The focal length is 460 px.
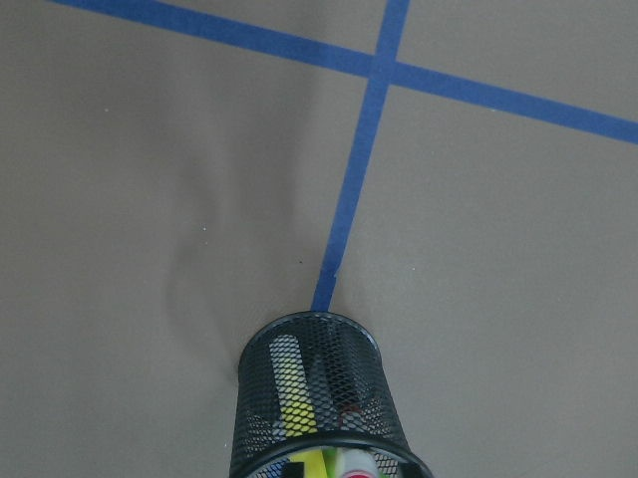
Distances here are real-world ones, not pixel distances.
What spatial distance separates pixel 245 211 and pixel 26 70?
0.111 metres

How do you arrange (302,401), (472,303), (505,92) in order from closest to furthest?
1. (302,401)
2. (505,92)
3. (472,303)

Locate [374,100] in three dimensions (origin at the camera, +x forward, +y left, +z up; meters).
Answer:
(0.214, -0.026, 0.065)

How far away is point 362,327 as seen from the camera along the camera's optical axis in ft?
0.839

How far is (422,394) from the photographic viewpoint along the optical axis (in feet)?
0.917

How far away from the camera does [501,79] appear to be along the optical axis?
215 mm

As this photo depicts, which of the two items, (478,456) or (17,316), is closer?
(17,316)

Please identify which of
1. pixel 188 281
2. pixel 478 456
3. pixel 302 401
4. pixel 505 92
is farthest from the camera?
pixel 478 456

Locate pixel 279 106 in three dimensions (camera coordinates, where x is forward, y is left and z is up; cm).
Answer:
(21.1, 1.8, 6.2)

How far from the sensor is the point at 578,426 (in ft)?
0.987

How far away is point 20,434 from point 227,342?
134 mm

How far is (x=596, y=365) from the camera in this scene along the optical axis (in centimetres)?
28.4

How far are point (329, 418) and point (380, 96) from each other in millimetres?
143

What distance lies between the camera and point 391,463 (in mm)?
184

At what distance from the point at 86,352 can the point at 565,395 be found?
0.938ft

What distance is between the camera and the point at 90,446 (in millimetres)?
271

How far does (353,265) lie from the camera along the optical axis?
244 millimetres

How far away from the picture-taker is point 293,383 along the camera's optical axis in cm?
20.6

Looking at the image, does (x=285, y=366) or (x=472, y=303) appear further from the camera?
(x=472, y=303)

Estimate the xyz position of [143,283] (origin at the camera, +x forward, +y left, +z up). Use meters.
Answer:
(0.236, 0.090, -0.022)

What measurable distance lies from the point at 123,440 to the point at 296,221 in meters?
0.169

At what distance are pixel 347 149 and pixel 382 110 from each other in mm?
24

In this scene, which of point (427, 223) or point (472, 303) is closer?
point (427, 223)
